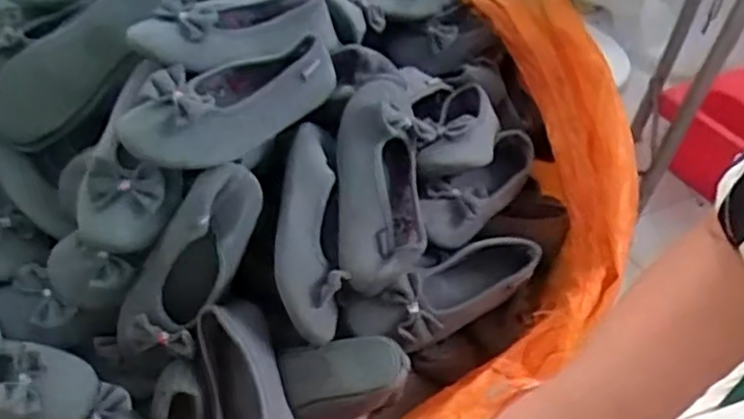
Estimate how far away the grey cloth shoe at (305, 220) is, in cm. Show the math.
Opposite edges: (311, 123), (311, 344)
Physical size parallel to the image plane ≈ 22.9 cm
Size in pixels = 344 - 123 = 221 px
Focal length ≈ 700 px
Depth = focal length × physical size / size in pixels = 700 × 22.9 / 221 = 72.5 cm
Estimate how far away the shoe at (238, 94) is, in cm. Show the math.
Opposite edges: (115, 133), (336, 83)
Physical size parallel to the image plane ≈ 22.7 cm
Size in pixels = √((336 - 115)² + (133 - 83)²) = 227 px
Depth = focal length × physical size / size in pixels = 700 × 22.7 / 227 = 70.0 cm
